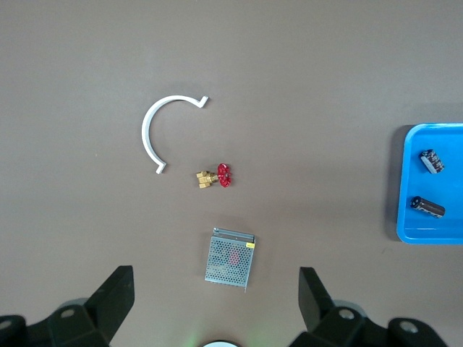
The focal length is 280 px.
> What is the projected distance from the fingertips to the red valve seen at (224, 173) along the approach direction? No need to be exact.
~43 cm.
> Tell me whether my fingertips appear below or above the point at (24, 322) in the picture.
Above.
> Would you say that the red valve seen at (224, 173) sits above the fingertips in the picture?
Yes.
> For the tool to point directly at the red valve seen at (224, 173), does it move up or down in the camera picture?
Up.
